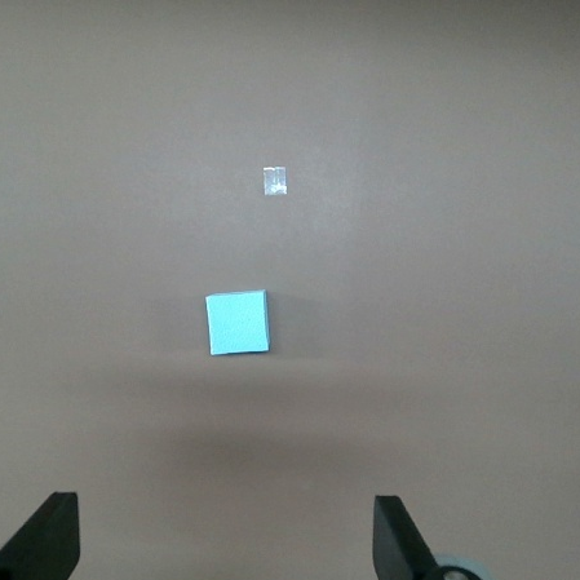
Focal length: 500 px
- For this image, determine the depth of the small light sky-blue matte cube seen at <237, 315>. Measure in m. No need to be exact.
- 0.51 m.
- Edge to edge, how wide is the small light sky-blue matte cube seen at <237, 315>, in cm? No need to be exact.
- 6 cm.
